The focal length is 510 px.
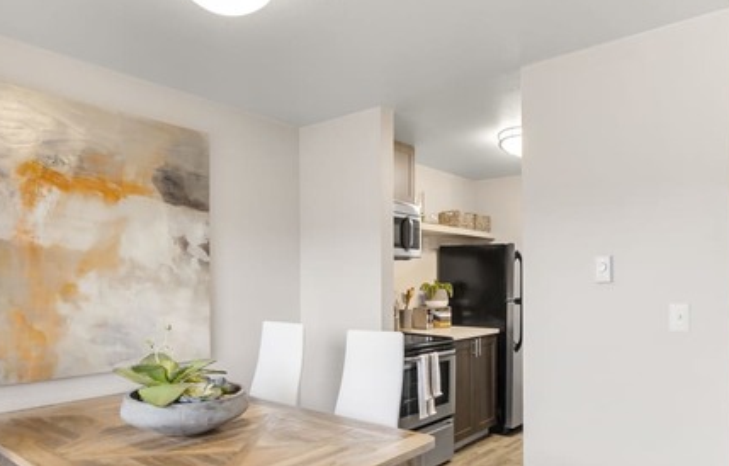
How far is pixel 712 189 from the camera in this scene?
6.50 feet

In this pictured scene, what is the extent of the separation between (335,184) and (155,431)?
206 cm

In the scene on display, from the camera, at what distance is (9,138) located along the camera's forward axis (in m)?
2.33

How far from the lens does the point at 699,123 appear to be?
2.04 m

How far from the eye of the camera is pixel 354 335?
7.66ft

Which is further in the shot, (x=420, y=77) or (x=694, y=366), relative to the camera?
(x=420, y=77)

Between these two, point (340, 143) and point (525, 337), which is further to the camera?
point (340, 143)

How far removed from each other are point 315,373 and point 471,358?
127cm

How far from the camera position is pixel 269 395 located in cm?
252

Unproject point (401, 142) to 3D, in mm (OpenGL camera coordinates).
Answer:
(287, 675, -3958)

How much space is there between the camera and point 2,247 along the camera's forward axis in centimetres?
227

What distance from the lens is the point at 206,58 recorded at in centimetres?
259

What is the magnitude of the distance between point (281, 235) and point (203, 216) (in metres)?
0.64

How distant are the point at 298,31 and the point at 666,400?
85.8 inches

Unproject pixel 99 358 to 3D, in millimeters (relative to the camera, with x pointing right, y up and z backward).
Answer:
(-1287, -614, -2502)

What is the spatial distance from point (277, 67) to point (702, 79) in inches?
74.2

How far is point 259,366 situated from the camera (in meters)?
2.63

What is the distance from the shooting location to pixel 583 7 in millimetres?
2040

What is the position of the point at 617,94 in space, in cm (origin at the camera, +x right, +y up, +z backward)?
(110, 60, -227)

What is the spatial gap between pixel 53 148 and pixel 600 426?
2.77 m

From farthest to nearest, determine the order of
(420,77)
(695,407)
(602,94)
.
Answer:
(420,77) → (602,94) → (695,407)

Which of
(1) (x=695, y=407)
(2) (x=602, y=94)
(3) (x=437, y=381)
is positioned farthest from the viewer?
(3) (x=437, y=381)

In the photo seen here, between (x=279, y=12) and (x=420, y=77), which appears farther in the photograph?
(x=420, y=77)
